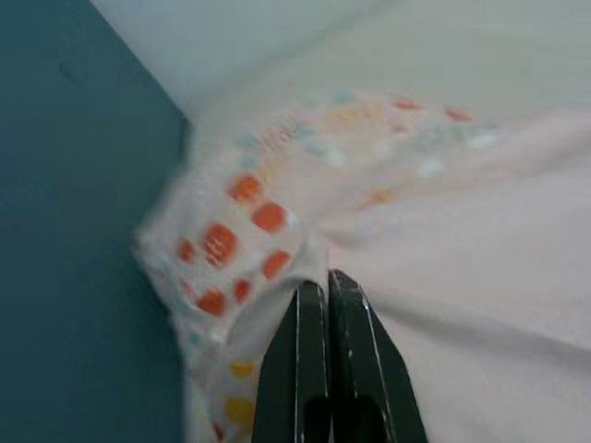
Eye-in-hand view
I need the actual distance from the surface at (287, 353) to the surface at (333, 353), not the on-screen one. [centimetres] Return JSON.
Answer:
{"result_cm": 1.0}
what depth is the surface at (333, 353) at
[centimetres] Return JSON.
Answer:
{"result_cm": 7.7}
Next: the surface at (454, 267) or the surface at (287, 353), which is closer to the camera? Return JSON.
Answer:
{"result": "surface at (287, 353)"}
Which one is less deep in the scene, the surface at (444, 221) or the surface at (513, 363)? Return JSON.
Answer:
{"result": "surface at (513, 363)"}
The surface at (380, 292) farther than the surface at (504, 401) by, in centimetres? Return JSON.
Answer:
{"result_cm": 2.6}
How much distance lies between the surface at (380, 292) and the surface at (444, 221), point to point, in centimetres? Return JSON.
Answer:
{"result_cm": 3.4}
